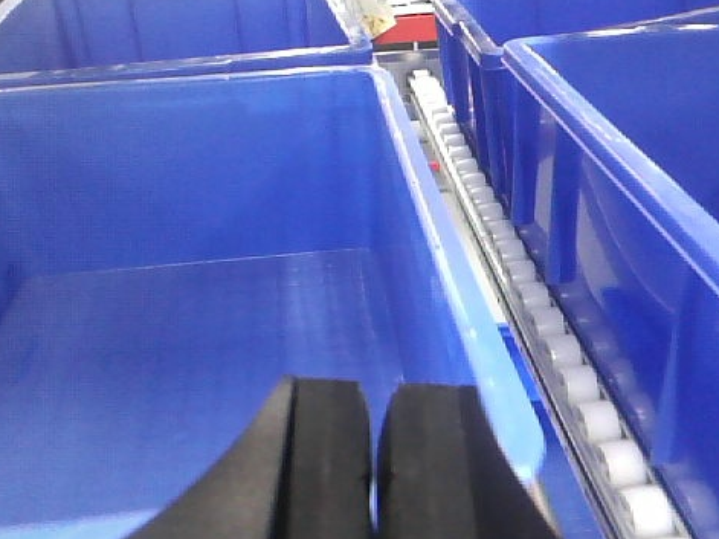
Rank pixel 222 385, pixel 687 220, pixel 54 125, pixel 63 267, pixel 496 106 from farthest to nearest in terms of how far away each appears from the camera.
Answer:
1. pixel 496 106
2. pixel 63 267
3. pixel 54 125
4. pixel 222 385
5. pixel 687 220

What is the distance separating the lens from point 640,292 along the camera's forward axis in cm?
44.6

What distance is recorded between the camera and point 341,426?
0.106 m

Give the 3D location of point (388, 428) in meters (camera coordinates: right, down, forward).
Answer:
(0.004, 0.022, 0.106)

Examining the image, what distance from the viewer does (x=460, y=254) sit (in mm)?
351

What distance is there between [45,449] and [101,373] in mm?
74

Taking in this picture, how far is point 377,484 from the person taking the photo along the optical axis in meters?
0.097

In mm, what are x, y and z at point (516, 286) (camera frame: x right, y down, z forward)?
(136, 14, 652)

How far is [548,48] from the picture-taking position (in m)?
0.614

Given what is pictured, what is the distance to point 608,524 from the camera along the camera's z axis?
0.450 m

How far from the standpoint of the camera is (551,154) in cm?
54.2

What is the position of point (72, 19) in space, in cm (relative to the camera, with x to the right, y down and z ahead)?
(-38.2, -33.4, 101.2)

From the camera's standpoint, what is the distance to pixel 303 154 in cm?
60.6

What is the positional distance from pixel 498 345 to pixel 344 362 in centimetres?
25.3

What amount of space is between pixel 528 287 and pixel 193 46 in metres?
0.645

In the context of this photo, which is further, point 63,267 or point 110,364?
point 63,267

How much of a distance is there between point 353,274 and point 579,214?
18.8cm

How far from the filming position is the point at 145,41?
103.9 cm

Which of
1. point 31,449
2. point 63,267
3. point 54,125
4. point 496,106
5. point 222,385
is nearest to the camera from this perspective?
point 31,449

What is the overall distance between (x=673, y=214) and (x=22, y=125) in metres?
0.460

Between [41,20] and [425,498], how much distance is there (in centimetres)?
96.5

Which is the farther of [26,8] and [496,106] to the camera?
[26,8]

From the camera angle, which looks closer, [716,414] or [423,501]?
[423,501]
